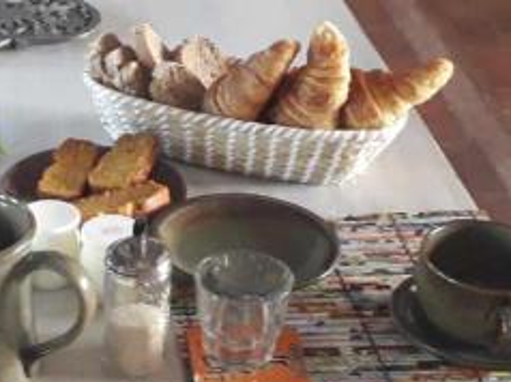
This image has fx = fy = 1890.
the dark ceramic bowl at <41, 159> distance from viewpoint (cm)	207
distance from camera to the wicker bread basket (cm)	203
the green ceramic bowl at <247, 232> range from camera (cm)	196
the point at <44, 172> depth estimate (cm)	205
depth at the point at <190, 112> (cm)	203
the point at <336, 123> range from camera (cm)	201
